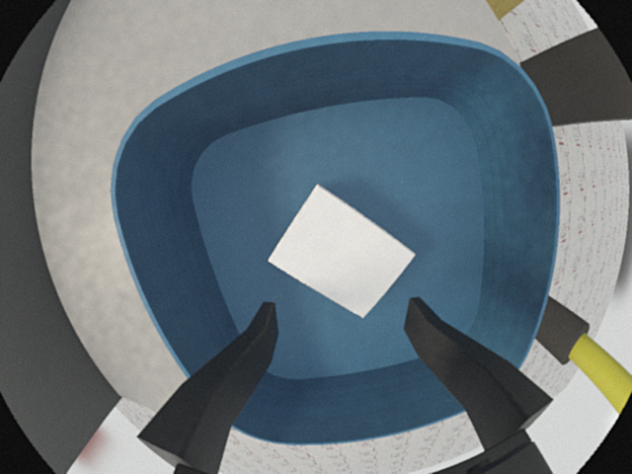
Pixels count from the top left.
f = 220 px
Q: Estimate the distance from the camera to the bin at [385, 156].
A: Depth: 12 cm.
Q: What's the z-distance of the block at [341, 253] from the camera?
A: Roughly 11 cm from the viewpoint.
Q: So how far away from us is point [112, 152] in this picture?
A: It's 12 cm away.
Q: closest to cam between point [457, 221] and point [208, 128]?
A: Should be point [208, 128].
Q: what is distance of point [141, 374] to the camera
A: 19 cm from the camera.
